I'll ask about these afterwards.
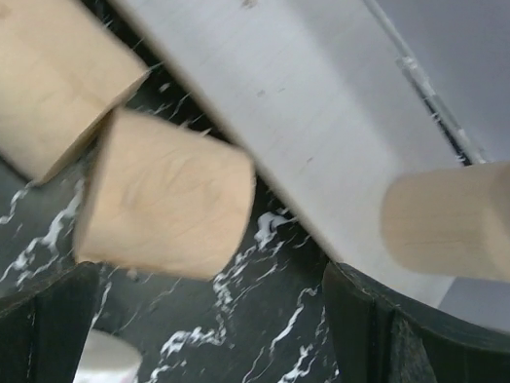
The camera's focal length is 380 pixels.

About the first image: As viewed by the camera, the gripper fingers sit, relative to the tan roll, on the right.
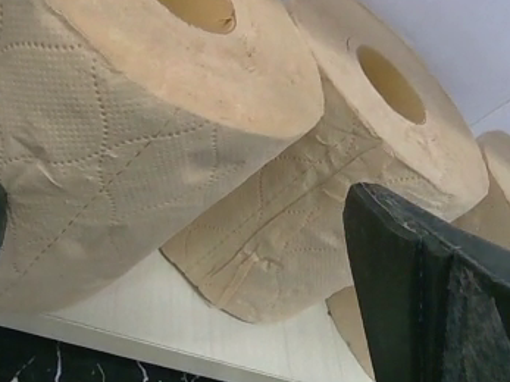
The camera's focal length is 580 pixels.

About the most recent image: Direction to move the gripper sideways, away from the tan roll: right.
